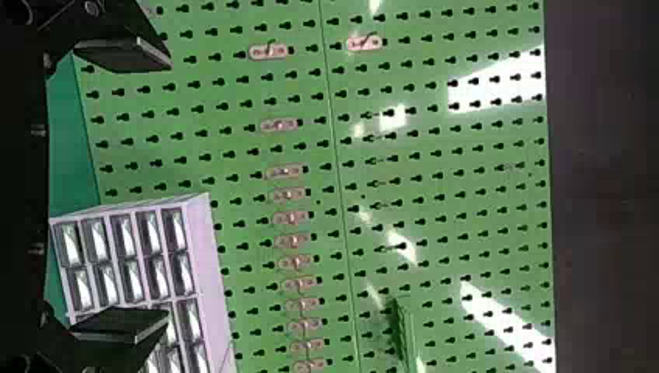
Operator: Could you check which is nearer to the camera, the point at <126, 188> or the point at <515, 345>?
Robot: The point at <126, 188>
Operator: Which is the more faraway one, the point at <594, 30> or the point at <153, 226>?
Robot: The point at <594, 30>
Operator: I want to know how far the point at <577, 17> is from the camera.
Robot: About 81.6 cm
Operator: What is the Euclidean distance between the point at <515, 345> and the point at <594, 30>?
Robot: About 80.2 cm
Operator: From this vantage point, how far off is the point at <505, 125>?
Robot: About 75.7 cm
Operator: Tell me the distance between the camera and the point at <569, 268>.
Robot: About 89.7 cm
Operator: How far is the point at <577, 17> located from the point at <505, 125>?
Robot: About 35.0 cm
